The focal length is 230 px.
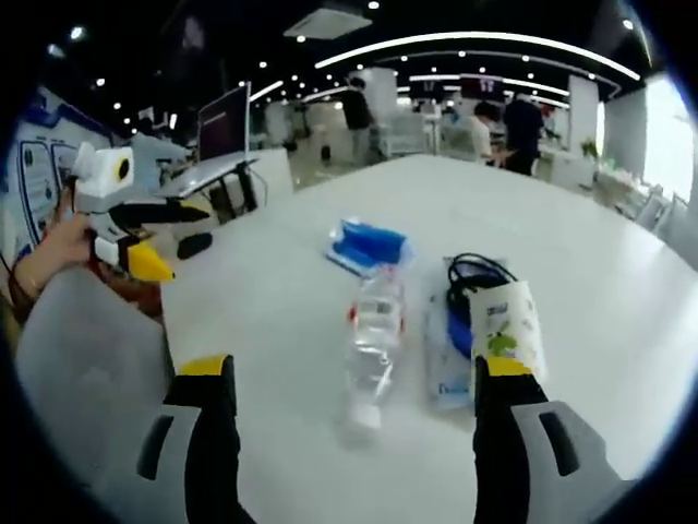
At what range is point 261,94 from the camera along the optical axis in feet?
12.921

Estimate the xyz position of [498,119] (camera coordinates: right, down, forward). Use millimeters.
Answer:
(1507, -1429, 1737)

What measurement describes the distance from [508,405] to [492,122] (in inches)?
98.08

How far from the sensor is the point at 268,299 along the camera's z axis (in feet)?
0.976

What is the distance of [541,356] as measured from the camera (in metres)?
0.116

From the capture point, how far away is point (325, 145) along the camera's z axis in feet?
14.914

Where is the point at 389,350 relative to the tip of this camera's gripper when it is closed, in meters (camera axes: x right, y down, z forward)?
(0.017, 0.018, 0.041)

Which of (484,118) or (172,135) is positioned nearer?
(484,118)

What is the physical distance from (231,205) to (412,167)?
137.1cm

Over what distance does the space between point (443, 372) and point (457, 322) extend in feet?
0.204

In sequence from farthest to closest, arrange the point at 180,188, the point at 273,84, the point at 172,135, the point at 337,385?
the point at 273,84 > the point at 172,135 > the point at 180,188 > the point at 337,385

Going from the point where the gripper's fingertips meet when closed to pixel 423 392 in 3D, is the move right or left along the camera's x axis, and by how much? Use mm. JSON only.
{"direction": "right", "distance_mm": 51}

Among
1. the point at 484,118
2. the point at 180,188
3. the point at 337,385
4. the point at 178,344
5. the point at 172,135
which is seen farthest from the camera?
the point at 172,135

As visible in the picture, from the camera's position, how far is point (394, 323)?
0.615 ft

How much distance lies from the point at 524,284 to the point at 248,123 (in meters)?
0.705

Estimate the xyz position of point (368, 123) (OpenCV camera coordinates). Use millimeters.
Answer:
(217, -2026, 3106)

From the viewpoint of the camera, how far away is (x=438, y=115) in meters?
2.788

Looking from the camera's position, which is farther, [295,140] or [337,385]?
[295,140]

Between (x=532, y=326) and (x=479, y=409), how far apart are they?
3.79 inches

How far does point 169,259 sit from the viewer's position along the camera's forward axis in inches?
16.88

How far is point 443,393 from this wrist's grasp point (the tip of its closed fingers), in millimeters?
86

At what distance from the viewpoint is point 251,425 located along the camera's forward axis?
15.4 centimetres

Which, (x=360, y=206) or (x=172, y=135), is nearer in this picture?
(x=360, y=206)

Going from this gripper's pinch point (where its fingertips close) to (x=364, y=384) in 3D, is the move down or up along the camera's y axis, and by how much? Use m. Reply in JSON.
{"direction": "down", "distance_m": 0.043}

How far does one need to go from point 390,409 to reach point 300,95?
18.451 ft

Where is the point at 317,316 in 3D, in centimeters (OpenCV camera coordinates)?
(-4.3, 7.0, 26.7)

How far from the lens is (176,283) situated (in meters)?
0.345
